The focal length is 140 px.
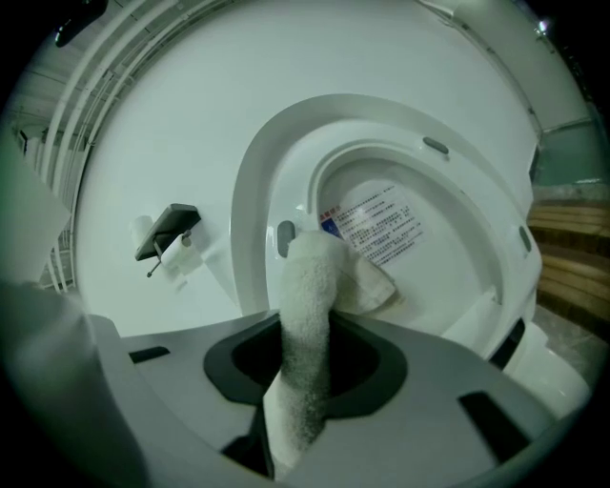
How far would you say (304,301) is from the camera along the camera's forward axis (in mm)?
89

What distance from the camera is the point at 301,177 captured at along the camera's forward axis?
0.521 ft

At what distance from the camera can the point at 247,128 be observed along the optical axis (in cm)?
33.9

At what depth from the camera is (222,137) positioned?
1.129 feet

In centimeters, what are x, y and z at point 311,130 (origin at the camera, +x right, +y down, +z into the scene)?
(0.9, -19.1, 21.1)

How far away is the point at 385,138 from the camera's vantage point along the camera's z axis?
0.151 meters

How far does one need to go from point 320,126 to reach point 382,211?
0.587 ft

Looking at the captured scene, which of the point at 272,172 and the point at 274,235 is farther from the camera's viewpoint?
the point at 272,172

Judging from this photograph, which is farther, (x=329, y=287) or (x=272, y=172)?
(x=272, y=172)

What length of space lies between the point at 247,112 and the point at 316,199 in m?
0.433

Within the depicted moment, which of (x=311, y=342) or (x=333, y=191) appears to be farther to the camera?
(x=333, y=191)

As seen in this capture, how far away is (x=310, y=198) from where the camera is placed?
0.151 m

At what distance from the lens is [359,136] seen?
157 millimetres

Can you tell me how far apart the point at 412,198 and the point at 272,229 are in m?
0.202

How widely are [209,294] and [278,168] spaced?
0.376 metres

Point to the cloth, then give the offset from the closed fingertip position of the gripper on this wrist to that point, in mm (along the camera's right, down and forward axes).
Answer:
[311, 306], offset (10, -11, -19)

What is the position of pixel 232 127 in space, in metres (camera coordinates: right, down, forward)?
(-0.224, -0.347, 0.339)

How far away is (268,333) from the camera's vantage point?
0.073 meters
